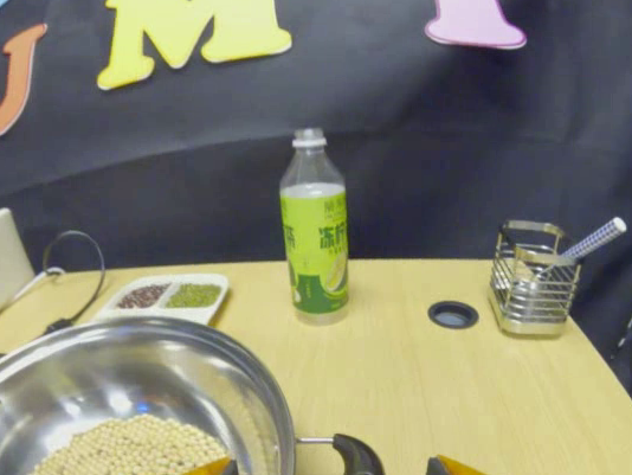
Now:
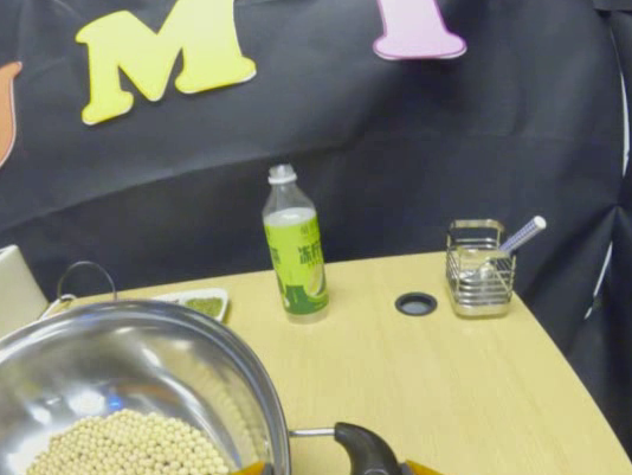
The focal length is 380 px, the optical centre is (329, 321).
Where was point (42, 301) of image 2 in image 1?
[27, 272]
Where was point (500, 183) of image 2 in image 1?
[548, 192]
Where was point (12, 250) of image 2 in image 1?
[3, 213]
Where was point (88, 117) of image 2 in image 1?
[104, 82]
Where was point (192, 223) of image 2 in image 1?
[202, 203]
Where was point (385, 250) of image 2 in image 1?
[419, 252]
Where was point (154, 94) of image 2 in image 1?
[177, 61]
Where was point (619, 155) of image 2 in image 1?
out of view
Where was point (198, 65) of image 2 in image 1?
[228, 34]
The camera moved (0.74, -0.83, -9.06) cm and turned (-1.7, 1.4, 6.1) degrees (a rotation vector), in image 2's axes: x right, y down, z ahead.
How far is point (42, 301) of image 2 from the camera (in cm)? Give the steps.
Match in image 1: (27, 272)
Lens distortion: too large to triangulate
Depth ≈ 59.8 cm
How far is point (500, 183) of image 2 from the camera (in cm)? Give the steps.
Match in image 1: (548, 192)
Lens distortion: too large to triangulate
Depth ≈ 64.0 cm
